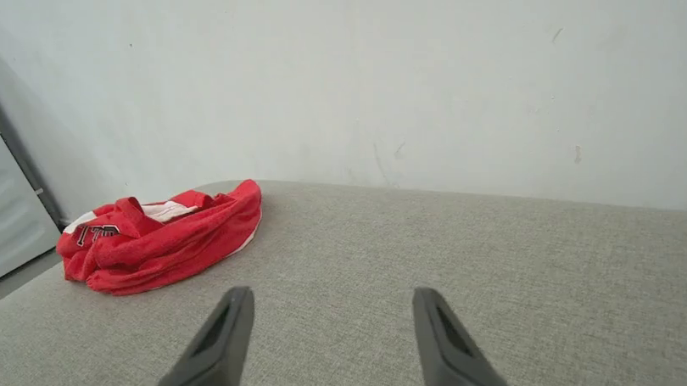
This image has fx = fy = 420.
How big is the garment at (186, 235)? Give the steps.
True size ≈ 19.3 cm
Opposite edges: (62, 256), (258, 224)
Size in the image = √((258 - 62)² + (256 - 224)²) = 199 px
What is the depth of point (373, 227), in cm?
37.6
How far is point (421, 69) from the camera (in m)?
0.517
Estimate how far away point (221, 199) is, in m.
0.412
